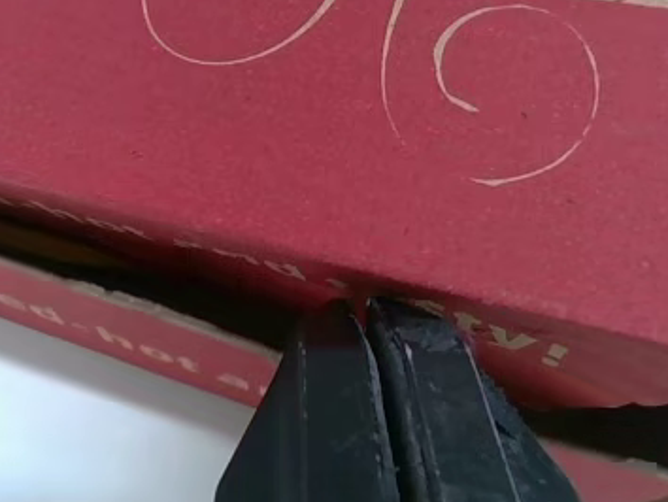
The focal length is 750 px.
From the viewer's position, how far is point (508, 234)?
86mm

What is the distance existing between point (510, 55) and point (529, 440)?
0.051 m

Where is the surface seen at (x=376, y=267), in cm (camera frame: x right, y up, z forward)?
(0.5, -0.2, 8.5)

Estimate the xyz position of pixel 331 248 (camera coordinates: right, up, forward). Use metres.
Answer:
(0.000, 0.000, 0.087)

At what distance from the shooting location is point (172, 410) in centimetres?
15.2

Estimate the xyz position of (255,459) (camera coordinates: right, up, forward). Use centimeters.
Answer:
(-0.7, -1.9, 6.9)

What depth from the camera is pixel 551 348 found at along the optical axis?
0.293ft

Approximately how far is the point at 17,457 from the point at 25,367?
0.018 meters

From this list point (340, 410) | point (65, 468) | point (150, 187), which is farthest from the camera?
point (65, 468)

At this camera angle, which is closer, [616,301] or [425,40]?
[616,301]

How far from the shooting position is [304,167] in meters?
0.092

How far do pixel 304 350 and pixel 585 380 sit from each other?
36 mm

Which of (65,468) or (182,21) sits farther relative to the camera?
(65,468)

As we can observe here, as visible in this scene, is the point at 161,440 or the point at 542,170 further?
the point at 161,440

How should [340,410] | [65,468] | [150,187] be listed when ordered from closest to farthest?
[340,410], [150,187], [65,468]

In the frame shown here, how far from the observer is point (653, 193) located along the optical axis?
87 mm

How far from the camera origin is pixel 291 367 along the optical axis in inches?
3.18

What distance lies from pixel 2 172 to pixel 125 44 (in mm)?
25

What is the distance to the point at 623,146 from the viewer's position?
91 millimetres

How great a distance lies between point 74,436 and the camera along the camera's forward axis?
0.486 feet

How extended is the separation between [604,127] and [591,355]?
0.027 m

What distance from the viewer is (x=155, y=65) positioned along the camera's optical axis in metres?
0.103

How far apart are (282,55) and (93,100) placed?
0.026 m
